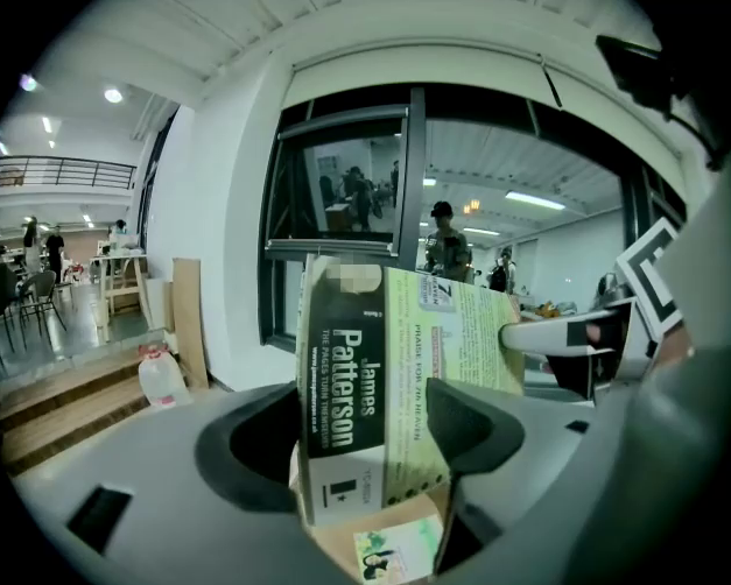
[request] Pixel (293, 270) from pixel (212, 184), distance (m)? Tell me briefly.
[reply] My estimate is 0.801 m.
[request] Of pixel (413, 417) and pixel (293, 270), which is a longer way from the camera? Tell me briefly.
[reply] Pixel (293, 270) is farther.
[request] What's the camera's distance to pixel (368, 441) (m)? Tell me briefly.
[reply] The depth is 0.090 m.
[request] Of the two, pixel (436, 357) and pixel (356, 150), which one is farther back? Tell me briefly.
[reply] Looks like pixel (356, 150).
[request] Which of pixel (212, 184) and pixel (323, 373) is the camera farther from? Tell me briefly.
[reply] It's pixel (212, 184).
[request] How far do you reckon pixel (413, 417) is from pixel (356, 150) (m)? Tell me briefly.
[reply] Best guess: 1.102 m.
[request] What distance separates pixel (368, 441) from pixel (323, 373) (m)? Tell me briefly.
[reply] They're about 0.054 m apart.
